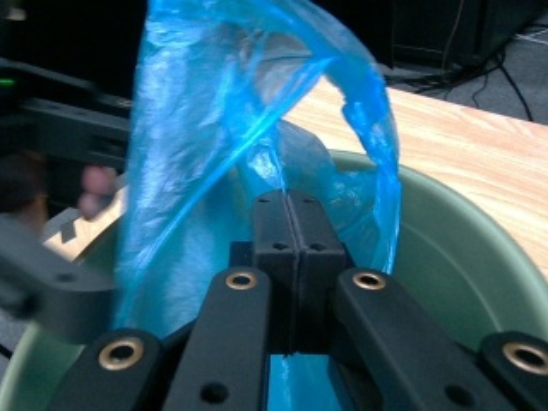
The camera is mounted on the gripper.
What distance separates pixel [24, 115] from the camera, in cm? 13.8
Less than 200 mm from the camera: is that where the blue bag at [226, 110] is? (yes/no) Yes
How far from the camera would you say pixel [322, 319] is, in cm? 8.3
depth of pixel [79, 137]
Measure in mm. 143
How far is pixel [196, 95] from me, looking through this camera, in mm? 115
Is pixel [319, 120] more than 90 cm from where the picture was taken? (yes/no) No
